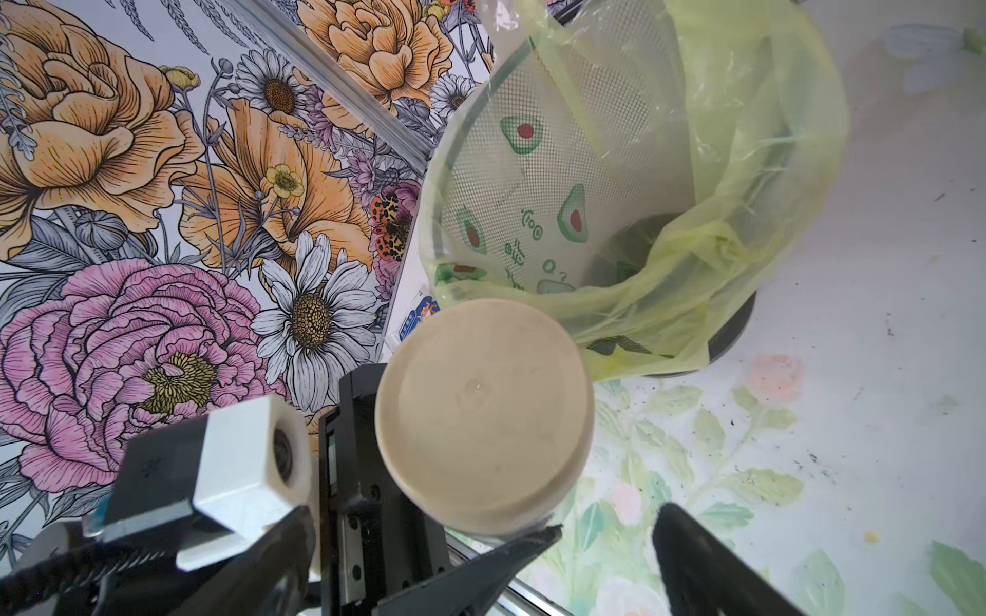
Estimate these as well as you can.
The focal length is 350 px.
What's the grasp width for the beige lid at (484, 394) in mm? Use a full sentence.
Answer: The beige lid at (484, 394) is roughly 78 mm across.
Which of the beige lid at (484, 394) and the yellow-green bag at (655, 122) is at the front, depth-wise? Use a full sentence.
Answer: Between the beige lid at (484, 394) and the yellow-green bag at (655, 122), the one more in the foreground is the beige lid.
